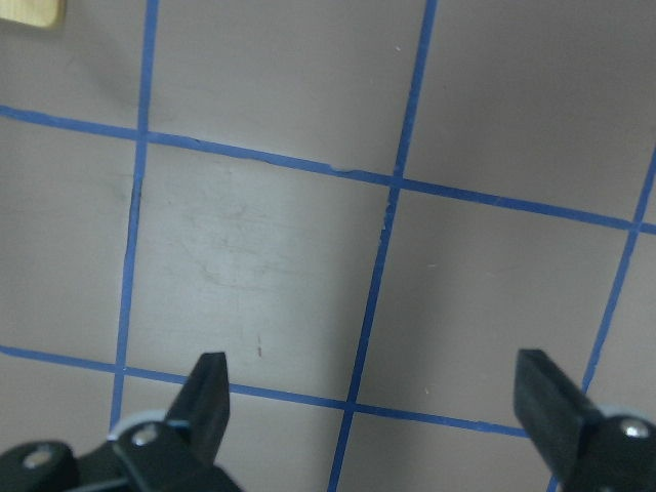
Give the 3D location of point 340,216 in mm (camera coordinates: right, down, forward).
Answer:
(4, -27, 462)

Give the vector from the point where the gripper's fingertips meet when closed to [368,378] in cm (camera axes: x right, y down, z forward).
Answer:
(2.2, 10.0, 33.7)

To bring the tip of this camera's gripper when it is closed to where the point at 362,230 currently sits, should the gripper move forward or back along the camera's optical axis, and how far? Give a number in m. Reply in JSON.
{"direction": "forward", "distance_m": 0.306}

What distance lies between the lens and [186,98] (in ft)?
1.43

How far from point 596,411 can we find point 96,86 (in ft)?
1.52

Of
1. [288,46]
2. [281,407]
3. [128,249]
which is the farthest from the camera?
[281,407]

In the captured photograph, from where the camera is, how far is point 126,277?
469 mm

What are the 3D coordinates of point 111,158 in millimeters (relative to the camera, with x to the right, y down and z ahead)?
(-209, -80, 446)

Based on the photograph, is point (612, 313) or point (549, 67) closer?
point (549, 67)

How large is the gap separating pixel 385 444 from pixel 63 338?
35.0 centimetres

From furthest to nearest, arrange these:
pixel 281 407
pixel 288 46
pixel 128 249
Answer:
pixel 281 407, pixel 128 249, pixel 288 46

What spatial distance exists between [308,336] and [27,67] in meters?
0.36

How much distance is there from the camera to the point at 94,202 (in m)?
0.45

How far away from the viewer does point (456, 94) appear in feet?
1.45

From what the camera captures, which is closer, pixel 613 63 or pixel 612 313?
pixel 613 63

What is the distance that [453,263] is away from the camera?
47.4cm

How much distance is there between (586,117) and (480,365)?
263 mm

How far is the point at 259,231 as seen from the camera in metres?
0.46

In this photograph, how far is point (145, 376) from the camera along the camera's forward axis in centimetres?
49.1

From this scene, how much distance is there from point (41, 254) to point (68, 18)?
0.22 metres

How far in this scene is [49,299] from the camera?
0.47 metres

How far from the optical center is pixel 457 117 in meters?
0.45

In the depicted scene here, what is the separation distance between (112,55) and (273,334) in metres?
0.30

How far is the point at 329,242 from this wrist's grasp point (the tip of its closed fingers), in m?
0.31

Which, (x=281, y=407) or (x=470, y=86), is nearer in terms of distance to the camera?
(x=470, y=86)

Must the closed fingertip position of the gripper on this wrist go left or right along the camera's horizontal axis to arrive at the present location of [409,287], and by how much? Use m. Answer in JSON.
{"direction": "right", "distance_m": 0.061}

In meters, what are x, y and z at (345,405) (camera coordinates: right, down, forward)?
(0.010, 0.169, 0.502)
